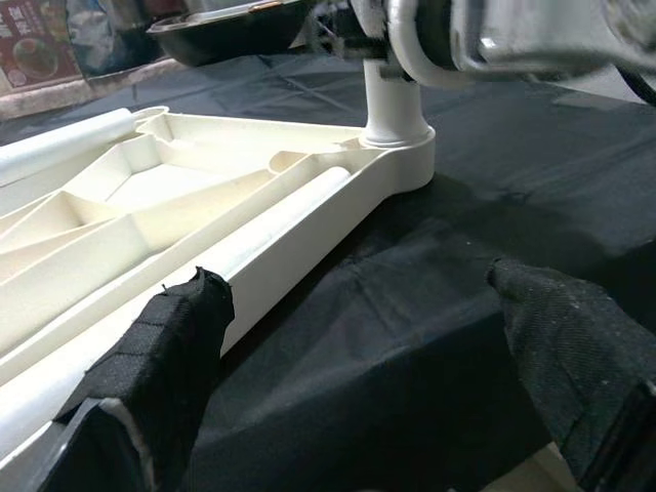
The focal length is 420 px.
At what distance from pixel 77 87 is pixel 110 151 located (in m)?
0.806

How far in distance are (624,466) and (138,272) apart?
17.9cm

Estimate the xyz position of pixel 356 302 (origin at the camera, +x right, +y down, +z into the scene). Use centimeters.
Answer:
(1.2, 2.8, 20.4)

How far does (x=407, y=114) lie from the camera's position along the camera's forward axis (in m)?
0.259

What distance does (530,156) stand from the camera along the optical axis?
0.304 m

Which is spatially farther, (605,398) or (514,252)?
(514,252)

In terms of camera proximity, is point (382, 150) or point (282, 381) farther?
point (382, 150)

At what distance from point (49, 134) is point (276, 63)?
1.447 feet

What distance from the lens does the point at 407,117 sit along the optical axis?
0.260m

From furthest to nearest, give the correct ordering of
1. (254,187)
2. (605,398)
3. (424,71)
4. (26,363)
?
(254,187) > (424,71) > (26,363) > (605,398)

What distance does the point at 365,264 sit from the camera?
0.227 metres

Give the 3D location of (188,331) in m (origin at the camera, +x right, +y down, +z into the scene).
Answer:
(-0.027, 0.016, 0.077)

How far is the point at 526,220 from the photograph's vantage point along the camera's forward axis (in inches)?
9.40

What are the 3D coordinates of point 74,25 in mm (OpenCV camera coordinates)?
(-596, -512, 948)

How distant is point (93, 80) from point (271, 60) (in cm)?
54.0

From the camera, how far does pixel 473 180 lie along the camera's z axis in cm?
28.7

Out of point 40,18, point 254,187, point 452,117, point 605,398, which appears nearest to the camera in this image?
point 605,398

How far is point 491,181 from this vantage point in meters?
0.282

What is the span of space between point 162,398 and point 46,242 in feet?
0.657

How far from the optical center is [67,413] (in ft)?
0.187

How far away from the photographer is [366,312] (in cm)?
19.8

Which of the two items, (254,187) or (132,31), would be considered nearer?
(254,187)
